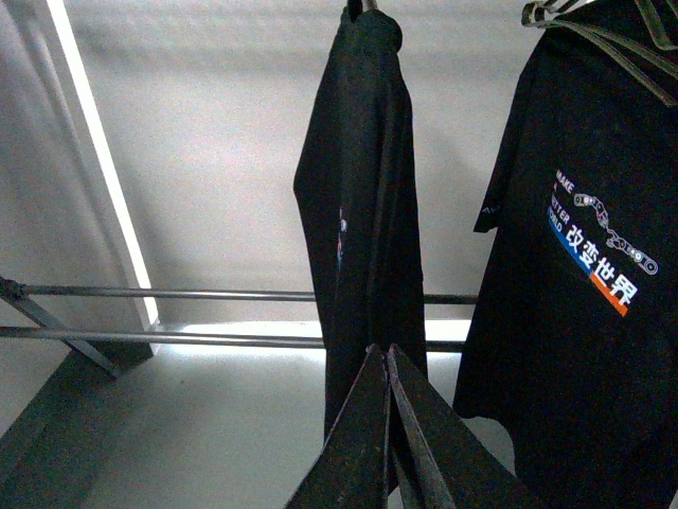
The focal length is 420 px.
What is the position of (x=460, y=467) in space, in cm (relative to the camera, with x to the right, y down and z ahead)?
(1.8, 3.1, 6.3)

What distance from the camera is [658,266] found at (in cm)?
42.3

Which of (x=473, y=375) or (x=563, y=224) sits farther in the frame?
(x=473, y=375)

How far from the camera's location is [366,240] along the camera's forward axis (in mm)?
283

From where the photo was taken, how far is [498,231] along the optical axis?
29.04 inches

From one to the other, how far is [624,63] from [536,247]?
0.334 meters

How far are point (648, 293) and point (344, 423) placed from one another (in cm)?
48.6

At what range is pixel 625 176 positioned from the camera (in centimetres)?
46.9

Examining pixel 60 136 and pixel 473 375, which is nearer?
pixel 473 375

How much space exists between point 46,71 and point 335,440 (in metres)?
1.600

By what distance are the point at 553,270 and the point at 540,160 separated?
0.545ft

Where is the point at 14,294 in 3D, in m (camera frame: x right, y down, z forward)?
(-0.943, 0.101, 1.210)

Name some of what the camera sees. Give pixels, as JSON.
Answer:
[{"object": "T-shirt", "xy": [360, 191]}]

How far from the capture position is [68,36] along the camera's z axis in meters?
1.255

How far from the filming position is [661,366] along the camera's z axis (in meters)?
0.407

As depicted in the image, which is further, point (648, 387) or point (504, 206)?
point (504, 206)

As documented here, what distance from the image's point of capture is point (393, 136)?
0.886 feet

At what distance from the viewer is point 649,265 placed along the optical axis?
0.435m
